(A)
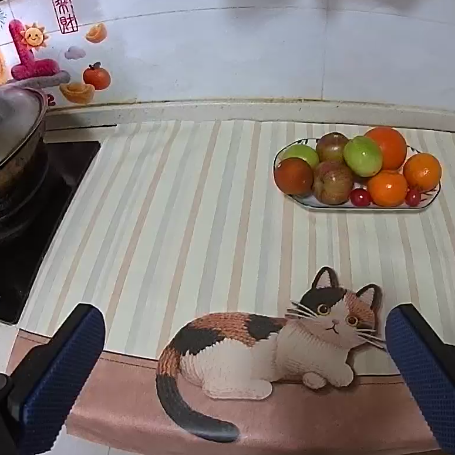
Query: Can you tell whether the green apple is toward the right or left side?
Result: right
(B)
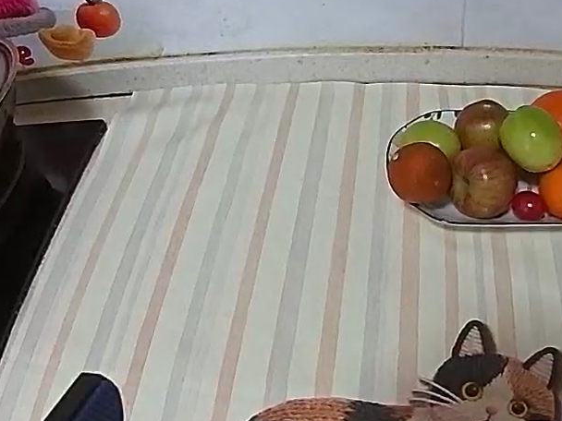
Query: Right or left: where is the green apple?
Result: right
